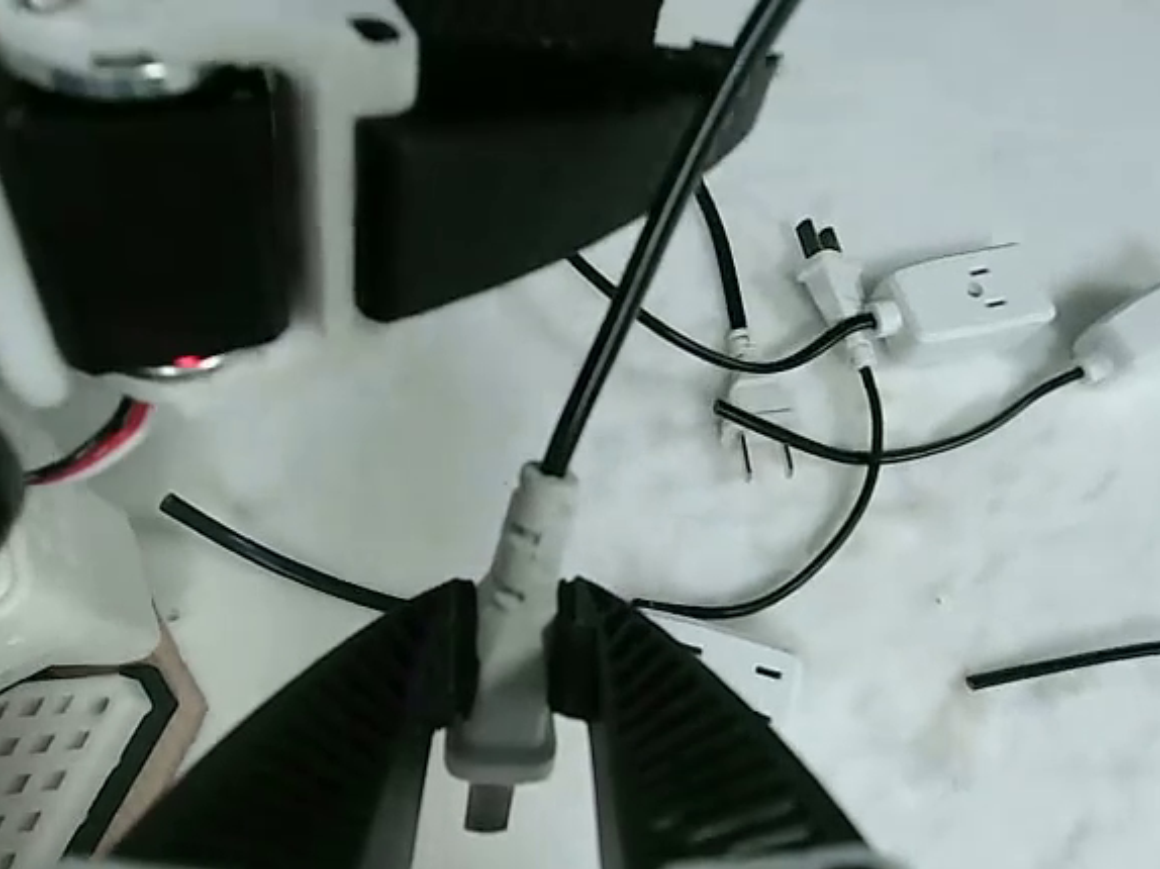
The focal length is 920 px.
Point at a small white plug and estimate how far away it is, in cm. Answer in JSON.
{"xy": [950, 308], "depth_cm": 28.2}
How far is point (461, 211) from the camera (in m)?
0.10
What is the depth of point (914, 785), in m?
0.25
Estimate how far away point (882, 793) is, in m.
0.25
